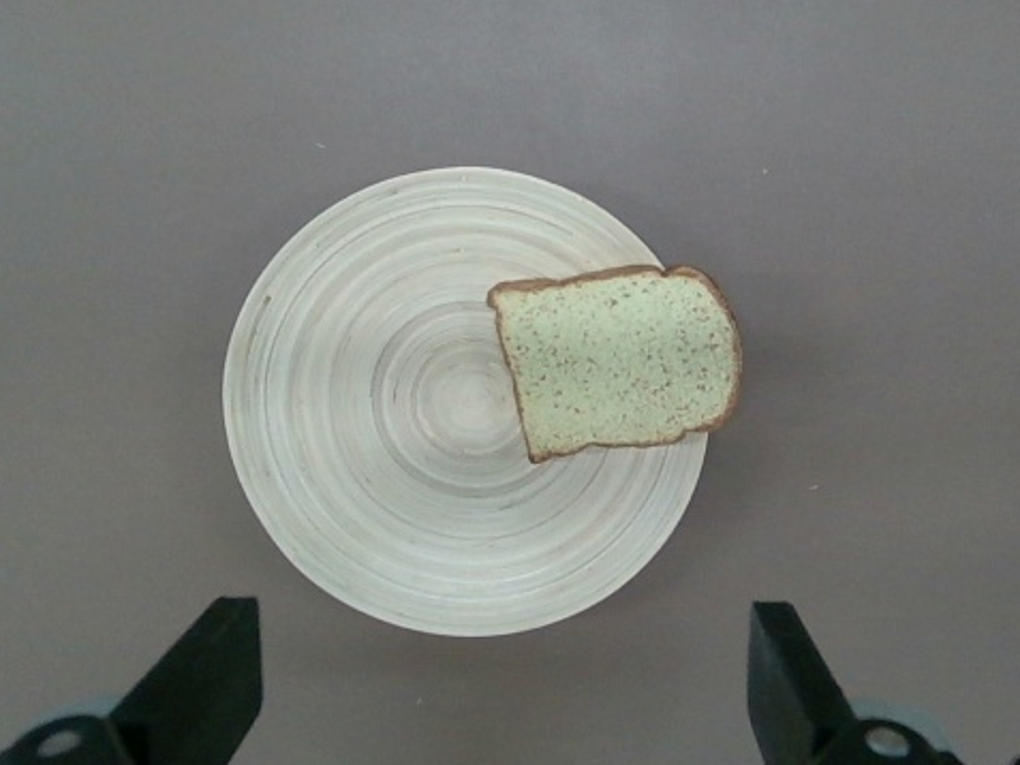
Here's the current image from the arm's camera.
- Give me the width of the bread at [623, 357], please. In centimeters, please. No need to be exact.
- Best guess: 14 cm.
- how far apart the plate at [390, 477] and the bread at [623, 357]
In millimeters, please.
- I get 177 mm.
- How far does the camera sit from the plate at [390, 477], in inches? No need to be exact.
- Looks like 21 in.
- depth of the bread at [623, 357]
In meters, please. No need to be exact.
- It's 0.50 m away.
